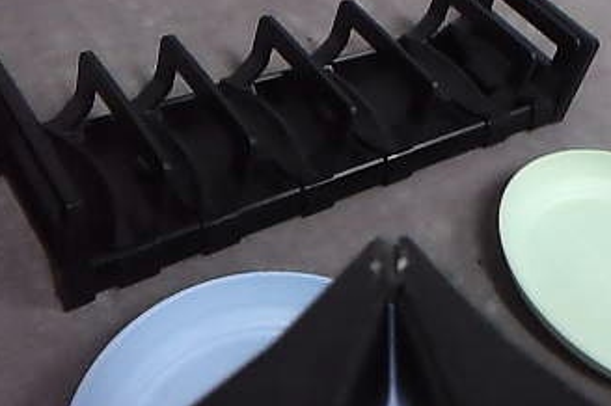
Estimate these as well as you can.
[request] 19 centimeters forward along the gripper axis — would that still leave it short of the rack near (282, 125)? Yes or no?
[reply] yes
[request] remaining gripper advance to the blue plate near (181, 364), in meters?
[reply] Around 0.235 meters forward.
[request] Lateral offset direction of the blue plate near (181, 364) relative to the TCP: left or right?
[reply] Pretty sure it's left.
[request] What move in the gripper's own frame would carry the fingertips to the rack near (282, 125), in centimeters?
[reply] The fingertips will meet the rack near (282, 125) after a gripper-frame move of 7.0 centimeters left, 13.6 centimeters down and 38.7 centimeters forward.
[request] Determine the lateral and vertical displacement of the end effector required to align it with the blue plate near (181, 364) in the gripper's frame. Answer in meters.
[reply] It's 0.104 meters left and 0.202 meters down in the gripper's frame.
